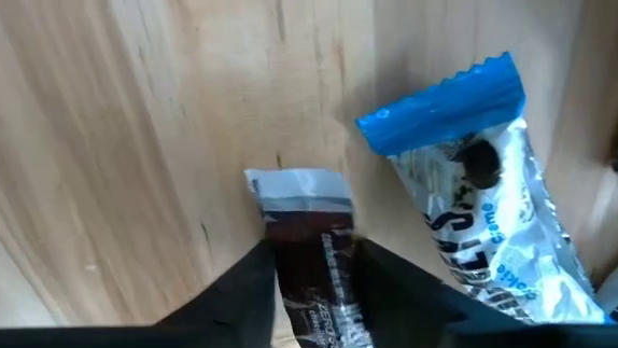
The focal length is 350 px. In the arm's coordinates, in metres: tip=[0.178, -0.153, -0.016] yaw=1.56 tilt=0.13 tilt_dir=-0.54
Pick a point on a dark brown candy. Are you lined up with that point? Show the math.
Dark brown candy: pixel (309, 242)
Spot straight below the gripper: (322, 253)
Error right in the picture ≈ -0.004 m
Error up in the picture ≈ 0.013 m
Picture right, in the arm's axes = (cos(yaw), sin(yaw)) = (cos(1.56), sin(1.56)) = (0.011, 1.000)
Picture up, in the arm's axes = (-sin(yaw), cos(yaw)) = (-1.000, 0.011)
Move = error right × picture right + error up × picture up = -0.004 × (0.011, 1.000) + 0.013 × (-1.000, 0.011) = (-0.013, -0.004) m
Goal = tip + move = (0.178, -0.153) + (-0.013, -0.004) = (0.165, -0.157) m
Distance to move = √((-0.013)² + (-0.004)²) = 0.014 m
Lined up (within 0.02 m)? 0.014 < 0.02, so yes
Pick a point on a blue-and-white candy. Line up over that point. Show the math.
Blue-and-white candy: pixel (476, 205)
Spot straight below the gripper: (322, 253)
Error right in the picture ≈ 0.031 m
Error up in the picture ≈ 0.030 m
Picture right, in the arm's axes = (cos(yaw), sin(yaw)) = (cos(1.56), sin(1.56)) = (0.011, 1.000)
Picture up, in the arm's axes = (-sin(yaw), cos(yaw)) = (-1.000, 0.011)
Move = error right × picture right + error up × picture up = 0.031 × (0.011, 1.000) + 0.030 × (-1.000, 0.011) = (-0.030, 0.031) m
Goal = tip + move = (0.178, -0.153) + (-0.030, 0.031) = (0.148, -0.122) m
Distance to move = √((-0.030)² + 0.031²) = 0.043 m
Lined up before the move (within 0.02 m)? 0.043 ≥ 0.02, so no
